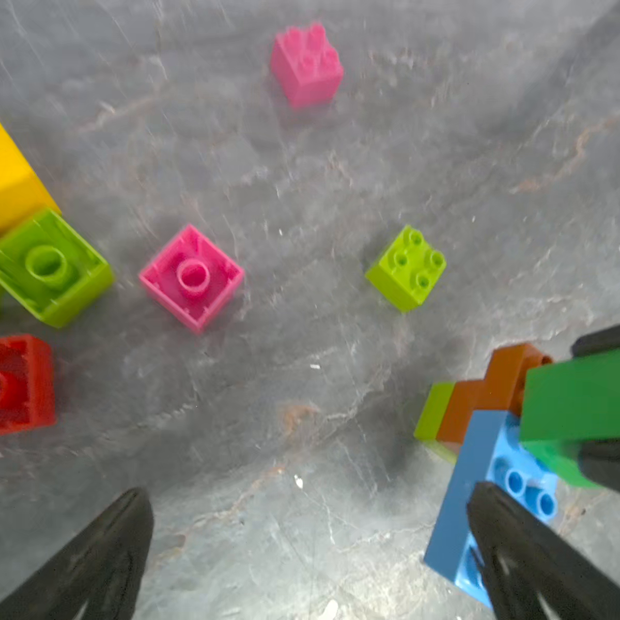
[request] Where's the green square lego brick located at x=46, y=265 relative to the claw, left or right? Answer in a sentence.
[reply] The side of the gripper that the green square lego brick located at x=46, y=265 is on is the left.
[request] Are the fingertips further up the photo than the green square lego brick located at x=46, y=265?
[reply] No.
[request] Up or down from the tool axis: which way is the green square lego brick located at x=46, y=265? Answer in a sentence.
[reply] For pointing at the green square lego brick located at x=46, y=265, the required vertical shift in gripper coordinates is up.
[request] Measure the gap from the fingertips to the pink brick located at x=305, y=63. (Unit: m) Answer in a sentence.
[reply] Distance from the claw tips to the pink brick located at x=305, y=63 is estimated at 0.210 m.
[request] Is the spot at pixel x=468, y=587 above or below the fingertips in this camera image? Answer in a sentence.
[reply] In the camera image, the spot at pixel x=468, y=587 is below the fingertips.
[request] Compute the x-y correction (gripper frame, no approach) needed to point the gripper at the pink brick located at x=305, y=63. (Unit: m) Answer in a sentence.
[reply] The alignment correction needed for the pink brick located at x=305, y=63 in the tool frame is 0.001 m to the left and 0.117 m up.
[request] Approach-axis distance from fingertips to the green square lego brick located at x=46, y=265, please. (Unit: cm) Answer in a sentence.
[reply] To be level with the green square lego brick located at x=46, y=265, the gripper must still advance 7.2 cm.
